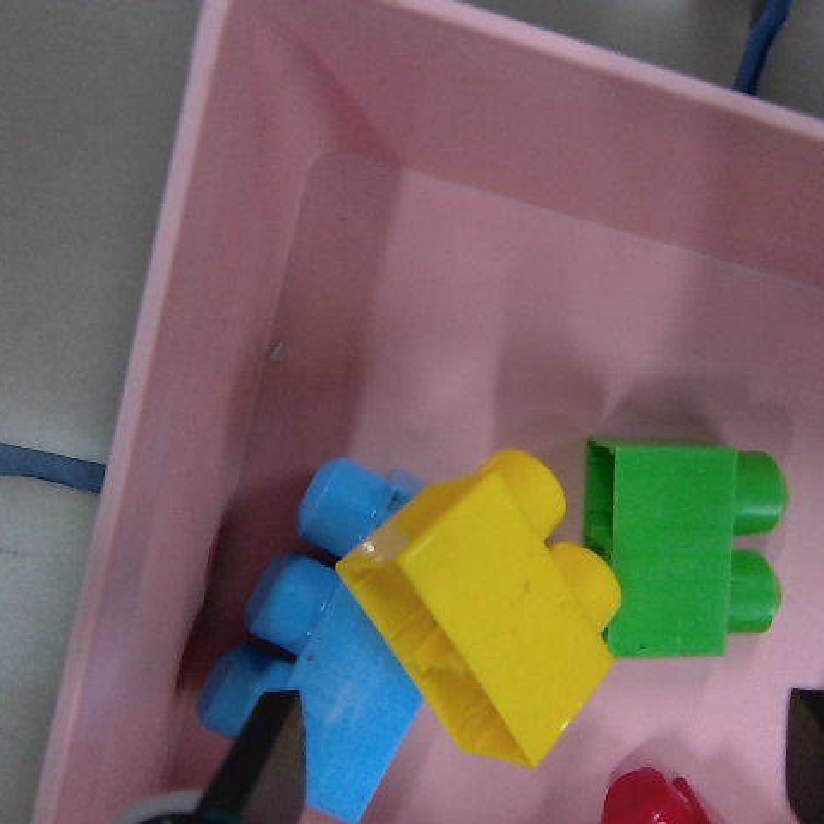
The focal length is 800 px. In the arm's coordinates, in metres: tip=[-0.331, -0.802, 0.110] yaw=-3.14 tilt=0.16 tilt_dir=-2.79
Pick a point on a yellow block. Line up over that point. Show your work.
Yellow block: at (491, 618)
Spot straight below the gripper: (531, 660)
Gap right in the image ~ -0.009 m
Gap up in the image ~ 0.011 m
Image right, in the arm's axes = (cos(yaw), sin(yaw)) = (cos(-3.14), sin(-3.14)) = (-1.000, -0.002)
Image up, in the arm's axes = (-sin(yaw), cos(yaw)) = (0.002, -1.000)
Move = gap right * image right + gap up * image up = -0.009 * (-1.000, -0.002) + 0.011 * (0.002, -1.000) = (0.009, -0.011) m
New position = tip + move = (-0.331, -0.802) + (0.009, -0.011) = (-0.322, -0.813) m
Distance to move = sqrt(0.009**2 + (-0.011)**2) = 0.014 m
Lined up before moving (within 0.02 m)? 0.014 < 0.02, so yes
